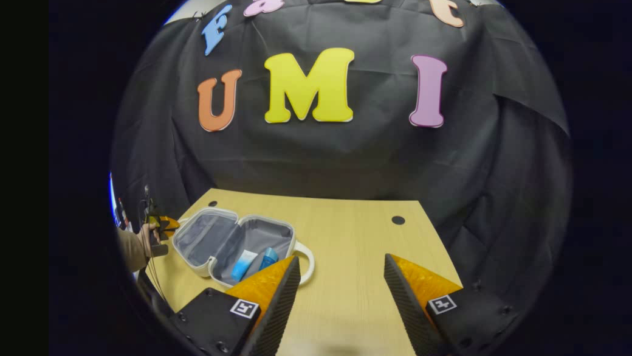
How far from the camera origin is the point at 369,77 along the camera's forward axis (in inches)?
24.18

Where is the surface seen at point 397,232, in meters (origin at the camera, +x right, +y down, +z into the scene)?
(0.289, 0.217, 0.650)

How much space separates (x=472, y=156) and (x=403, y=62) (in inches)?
20.72

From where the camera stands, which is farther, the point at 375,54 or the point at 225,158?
the point at 225,158

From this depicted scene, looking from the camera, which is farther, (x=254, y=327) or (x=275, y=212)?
(x=275, y=212)

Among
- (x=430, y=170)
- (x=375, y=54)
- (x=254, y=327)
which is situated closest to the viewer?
(x=254, y=327)

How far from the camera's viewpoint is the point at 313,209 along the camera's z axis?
0.79 m

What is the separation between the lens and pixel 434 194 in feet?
2.55

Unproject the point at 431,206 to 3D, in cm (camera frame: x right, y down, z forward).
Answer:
(53.1, 14.3, 80.7)

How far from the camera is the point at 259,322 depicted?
6.6cm

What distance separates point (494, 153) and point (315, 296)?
986 mm

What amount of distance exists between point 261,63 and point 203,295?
2.785ft

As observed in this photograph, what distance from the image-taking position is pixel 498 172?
65.9 centimetres

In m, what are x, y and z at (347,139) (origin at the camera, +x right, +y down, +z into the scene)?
(0.114, -0.164, 0.726)

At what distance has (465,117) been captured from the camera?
0.61m

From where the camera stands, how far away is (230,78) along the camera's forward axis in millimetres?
700

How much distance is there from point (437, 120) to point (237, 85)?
81.3 cm

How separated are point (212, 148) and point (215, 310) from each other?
91.9 cm

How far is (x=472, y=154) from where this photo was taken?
664 mm

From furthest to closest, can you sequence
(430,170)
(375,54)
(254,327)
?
(430,170) > (375,54) > (254,327)

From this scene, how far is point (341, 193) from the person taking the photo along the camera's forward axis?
33.09 inches

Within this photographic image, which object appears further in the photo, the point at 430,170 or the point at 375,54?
the point at 430,170

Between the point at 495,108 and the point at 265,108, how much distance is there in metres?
0.99
